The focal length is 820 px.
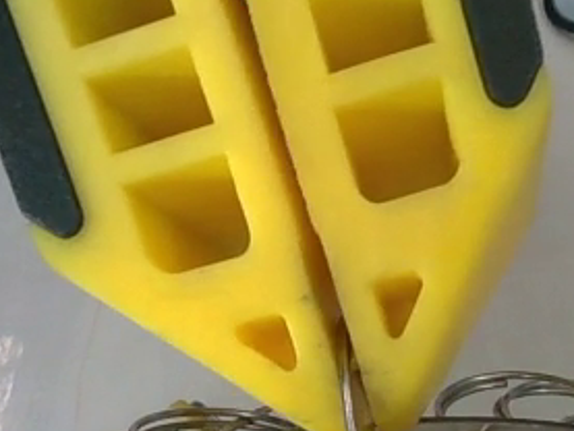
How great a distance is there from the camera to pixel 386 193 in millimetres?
87

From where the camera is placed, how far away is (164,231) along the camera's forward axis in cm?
8.6

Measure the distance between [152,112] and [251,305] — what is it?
2.3 cm

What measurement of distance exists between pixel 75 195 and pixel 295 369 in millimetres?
28

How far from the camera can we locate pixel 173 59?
0.081 m

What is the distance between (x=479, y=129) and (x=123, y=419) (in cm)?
18.1

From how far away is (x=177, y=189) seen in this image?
8.4 cm

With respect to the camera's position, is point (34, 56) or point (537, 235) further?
point (537, 235)

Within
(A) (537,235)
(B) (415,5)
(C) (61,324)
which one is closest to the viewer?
(B) (415,5)

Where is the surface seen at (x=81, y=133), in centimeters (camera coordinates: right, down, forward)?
(-2.0, -0.8, 8.2)

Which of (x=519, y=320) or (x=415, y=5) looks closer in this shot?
(x=415, y=5)

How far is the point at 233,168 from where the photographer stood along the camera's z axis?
8.1 cm

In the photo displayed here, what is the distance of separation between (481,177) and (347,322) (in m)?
0.019

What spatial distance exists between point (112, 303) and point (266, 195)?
19 mm

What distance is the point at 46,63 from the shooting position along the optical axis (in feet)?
0.271

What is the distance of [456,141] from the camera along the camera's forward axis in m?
0.077

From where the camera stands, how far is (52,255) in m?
0.084

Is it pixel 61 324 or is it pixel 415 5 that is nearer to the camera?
pixel 415 5

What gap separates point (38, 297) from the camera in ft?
0.829

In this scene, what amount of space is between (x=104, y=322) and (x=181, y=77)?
0.177 m

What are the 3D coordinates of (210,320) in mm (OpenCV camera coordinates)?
(-7, 11, 82)

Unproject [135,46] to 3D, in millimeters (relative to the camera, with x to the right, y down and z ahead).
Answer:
(-14, -16, 81)

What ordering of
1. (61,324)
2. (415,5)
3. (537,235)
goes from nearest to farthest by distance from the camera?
(415,5), (61,324), (537,235)
